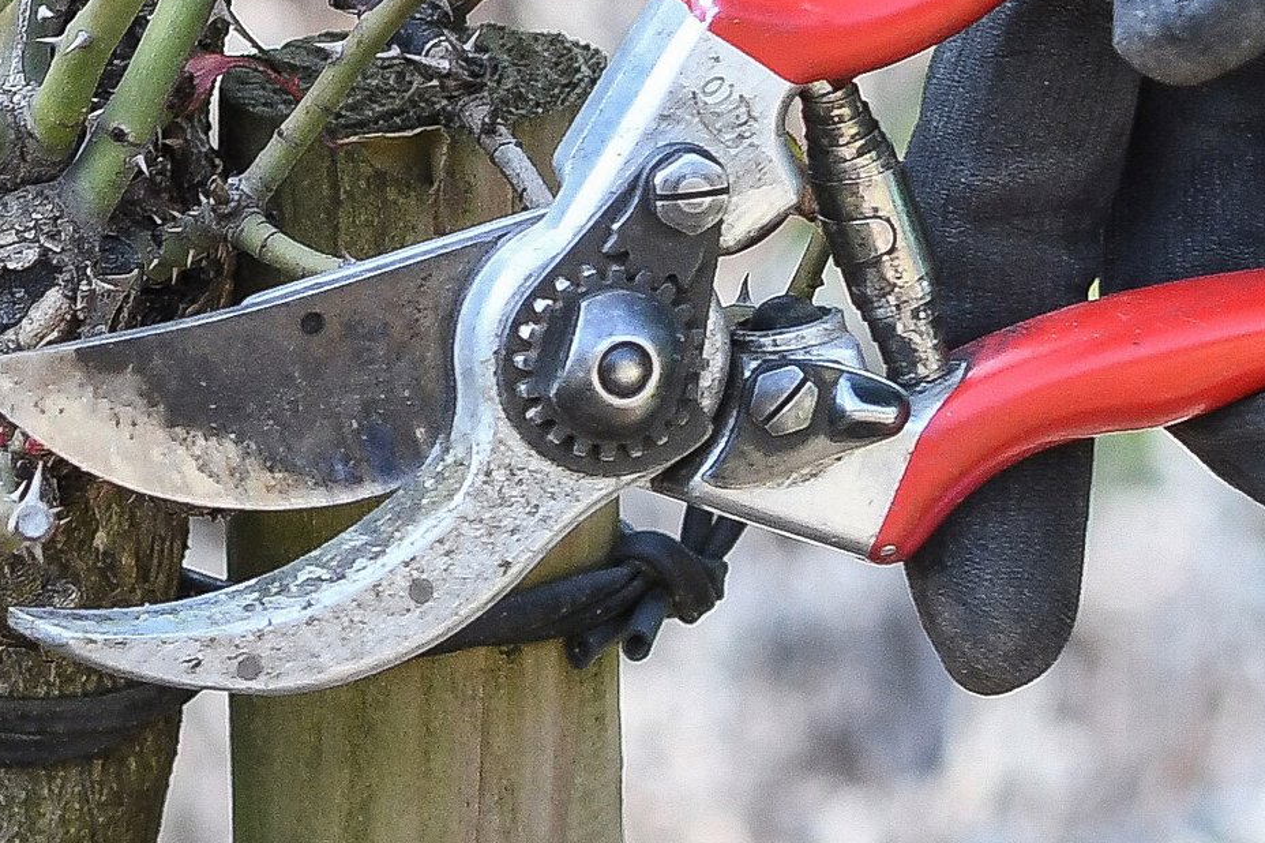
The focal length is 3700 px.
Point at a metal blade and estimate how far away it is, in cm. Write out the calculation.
Location: (351, 583)
Opposite edges: (32, 639), (619, 489)
Span in the image = sqrt((619 - 32)^2 + (639 - 489)^2) = 606 px
Physical span ≈ 6.4 cm
Distance = focal length * physical span / span in the image = 3700 * 6.4 / 606 = 39.1 cm
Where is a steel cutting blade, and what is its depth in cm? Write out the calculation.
Location: (263, 385)
Opposite edges: (7, 418), (537, 217)
Span in the image = sqrt((537 - 7)^2 + (418 - 217)^2) = 567 px
Physical span ≈ 6.0 cm
Distance = focal length * physical span / span in the image = 3700 * 6.0 / 567 = 39.2 cm
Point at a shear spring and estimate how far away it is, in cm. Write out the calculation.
Location: (873, 231)
Opposite edges: (825, 86), (926, 382)
Span in the image = sqrt((926 - 825)^2 + (382 - 86)^2) = 313 px
Physical span ≈ 3.5 cm
Distance = focal length * physical span / span in the image = 3700 * 3.5 / 313 = 41.4 cm
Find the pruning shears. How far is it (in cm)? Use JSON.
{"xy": [777, 379], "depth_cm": 41.2}
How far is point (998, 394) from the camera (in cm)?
42.1
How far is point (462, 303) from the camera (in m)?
0.398
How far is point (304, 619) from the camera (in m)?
0.389
